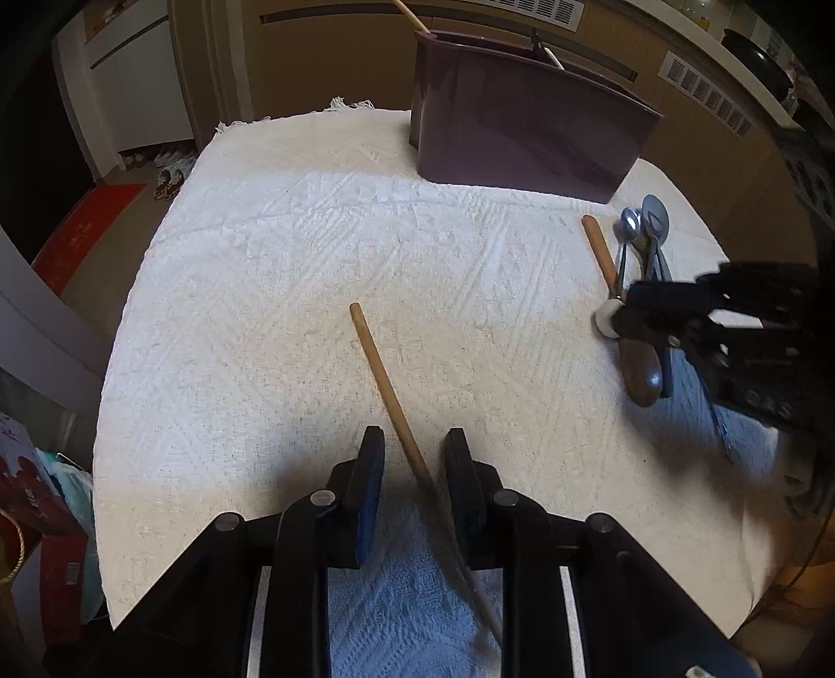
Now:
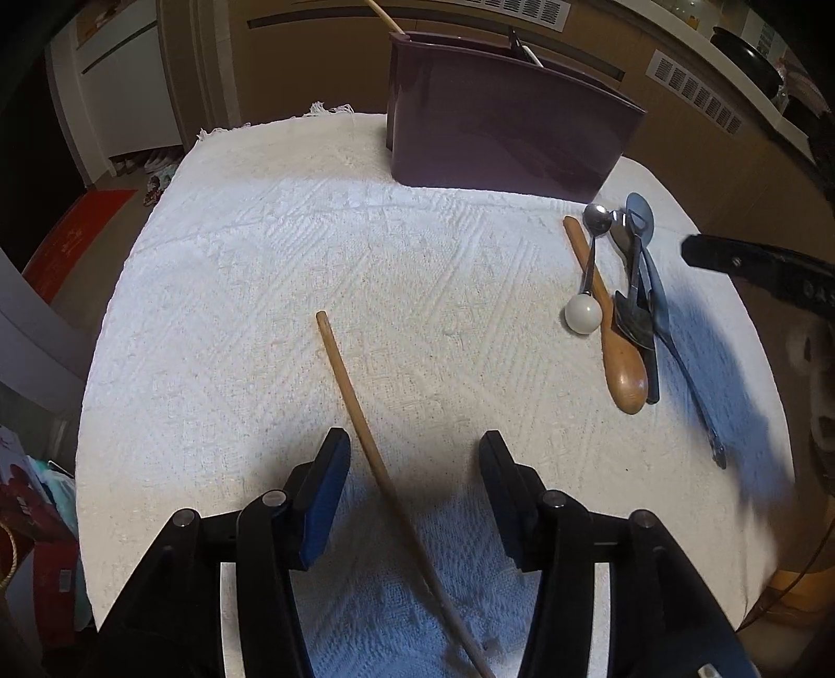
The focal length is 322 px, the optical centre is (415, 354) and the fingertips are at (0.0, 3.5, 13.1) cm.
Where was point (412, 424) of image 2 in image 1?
[446, 414]
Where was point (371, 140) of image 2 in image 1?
[395, 136]
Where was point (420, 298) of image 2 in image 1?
[451, 292]
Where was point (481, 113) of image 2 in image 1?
[507, 114]
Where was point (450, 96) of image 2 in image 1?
[478, 97]
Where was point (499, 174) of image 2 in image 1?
[521, 173]
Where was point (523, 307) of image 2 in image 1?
[547, 303]
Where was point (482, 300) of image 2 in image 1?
[509, 295]
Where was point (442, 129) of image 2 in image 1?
[470, 128]
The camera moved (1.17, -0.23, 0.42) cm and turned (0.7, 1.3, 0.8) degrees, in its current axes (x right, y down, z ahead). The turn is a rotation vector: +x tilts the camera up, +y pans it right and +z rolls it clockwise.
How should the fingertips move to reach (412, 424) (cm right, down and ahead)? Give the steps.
In image 1: (446, 414)
Lens distortion: small
Corrected for the turn = (446, 414) rotated by (-0.7, -1.3, -0.8) degrees = (440, 418)
Shift in x = 440 - 412 = 28 px
Pixels from centre = 440 - 415 = 25 px
Depth = (focal length * move right - pixels from centre * move ahead) / shift = (322 * 1.17 - 25 * 0.42) / 28 = (376.74 - 10.5) / 28 = 366.24 / 28 = 13.1 cm
Right of the camera = (x - centre x) * depth / focal length = (412 - 415) * 13.1 / 322 = -0.1 cm
Down from the camera = (y - centre y) * depth / focal length = (424 - 354) * 13.1 / 322 = 2.8 cm
Offset = (right, down, depth) - fingertips = (-0.1, 2.8, 13.1) - (0.0, 3.5, 13.1) = (-0.1, -0.7, 0.0) cm
Between the fingers? yes
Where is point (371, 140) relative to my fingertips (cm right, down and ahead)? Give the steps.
In image 1: (395, 136)
Lens distortion: too large to triangulate
Depth by eye ~ 23.1 cm
Right of the camera ~ -3.8 cm
Down from the camera ~ -18.5 cm
Offset = (right, down, depth) - fingertips = (-3.8, -18.5, 23.1) - (0.0, 3.5, 13.1) = (-3.8, -22.0, 10.0) cm
Between the fingers? no
